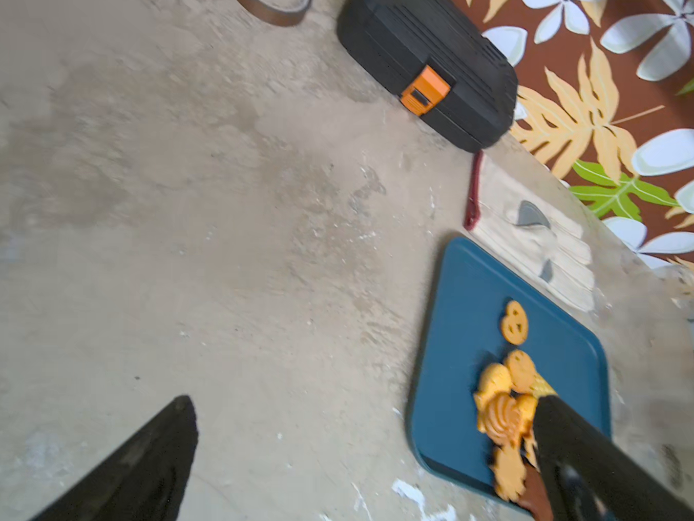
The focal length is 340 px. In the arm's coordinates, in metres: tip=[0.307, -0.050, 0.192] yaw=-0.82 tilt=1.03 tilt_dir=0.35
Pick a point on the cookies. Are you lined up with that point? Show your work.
Cookies: at (504, 398)
Where the gripper would land if lowered straight down: (222, 404)
Error right in the picture: about 0.256 m
Error up in the picture: about 0.002 m
Picture right, in the arm's axes = (cos(yaw), sin(yaw)) = (cos(-0.82), sin(-0.82)) = (0.682, -0.731)
Picture up, in the arm's axes = (-sin(yaw), cos(yaw)) = (0.731, 0.682)
Move = error right * picture right + error up * picture up = 0.256 * (0.682, -0.731) + 0.002 * (0.731, 0.682) = (0.176, -0.186) m
Target = tip + move = (0.307, -0.050) + (0.176, -0.186) = (0.483, -0.236) m
Distance to move = sqrt(0.176^2 + (-0.186)^2) = 0.256 m
Lined up (within 0.02 m)? 0.256 >= 0.02, so no
